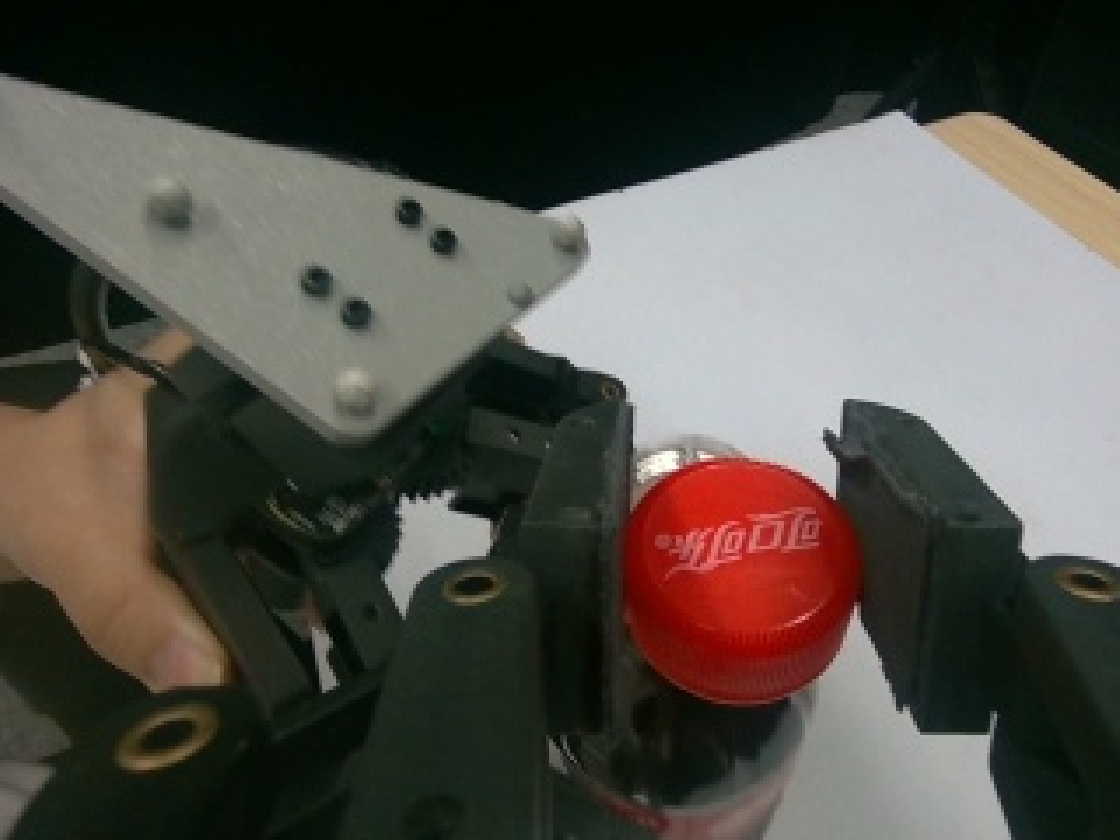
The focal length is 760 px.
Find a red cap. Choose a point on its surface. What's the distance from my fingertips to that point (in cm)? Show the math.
Where the fingertips would meet: pixel (727, 463), depth ≈ 11.2 cm
Red cap: pixel (743, 575), depth ≈ 8.7 cm
Forward = object depth - fingertip depth = 8.7 - 11.2 = -2.5 cm
Right of the fingertips ≈ 0.0 cm
Down from the fingertips ≈ 1.1 cm
Total distance = √(forward² + right² + down²) = √((-2.5)² + 0.0² + 1.1²) = 2.7 cm
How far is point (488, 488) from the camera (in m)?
0.188
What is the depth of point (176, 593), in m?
0.147
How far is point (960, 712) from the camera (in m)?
0.079
